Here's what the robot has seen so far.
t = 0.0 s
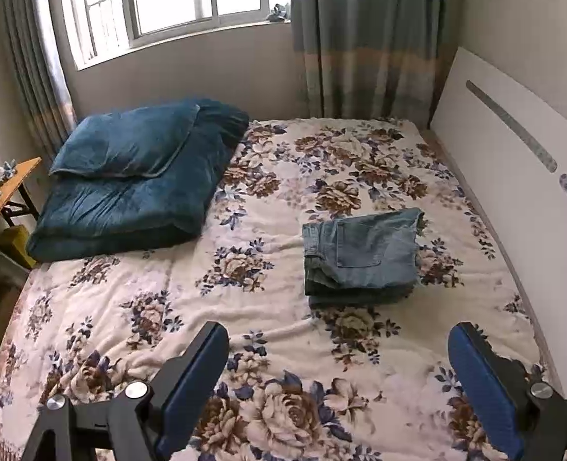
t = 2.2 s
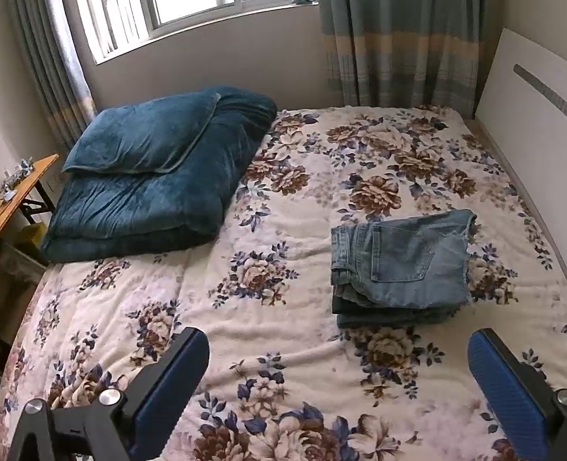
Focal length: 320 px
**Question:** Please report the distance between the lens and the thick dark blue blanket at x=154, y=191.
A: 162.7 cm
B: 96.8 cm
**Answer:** B

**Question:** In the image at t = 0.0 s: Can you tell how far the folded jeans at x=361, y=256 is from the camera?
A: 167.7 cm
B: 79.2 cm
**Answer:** B

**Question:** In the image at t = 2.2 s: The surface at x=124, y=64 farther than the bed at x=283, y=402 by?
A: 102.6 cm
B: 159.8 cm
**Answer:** A

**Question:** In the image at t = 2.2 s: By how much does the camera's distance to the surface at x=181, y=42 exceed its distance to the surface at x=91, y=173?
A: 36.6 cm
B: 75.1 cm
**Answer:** A

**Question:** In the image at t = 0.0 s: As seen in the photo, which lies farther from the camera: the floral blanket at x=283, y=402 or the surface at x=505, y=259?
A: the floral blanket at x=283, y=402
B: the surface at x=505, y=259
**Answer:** B

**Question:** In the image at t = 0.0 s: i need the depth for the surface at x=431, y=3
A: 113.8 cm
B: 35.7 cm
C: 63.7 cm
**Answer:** A

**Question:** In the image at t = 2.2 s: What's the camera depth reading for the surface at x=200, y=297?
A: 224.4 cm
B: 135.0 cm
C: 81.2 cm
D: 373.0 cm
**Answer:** C

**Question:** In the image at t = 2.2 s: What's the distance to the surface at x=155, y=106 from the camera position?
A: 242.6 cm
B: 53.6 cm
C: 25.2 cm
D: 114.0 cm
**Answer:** D

